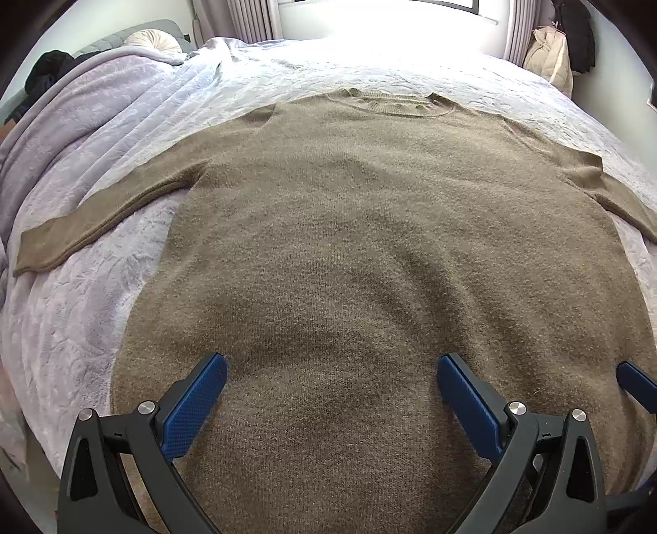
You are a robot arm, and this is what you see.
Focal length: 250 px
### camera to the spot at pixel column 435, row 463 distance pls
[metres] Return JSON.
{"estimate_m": 0.082}

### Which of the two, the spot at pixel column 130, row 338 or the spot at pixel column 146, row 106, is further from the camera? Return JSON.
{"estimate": "spot at pixel column 146, row 106"}

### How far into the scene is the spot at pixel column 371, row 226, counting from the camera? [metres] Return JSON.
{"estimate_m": 0.154}

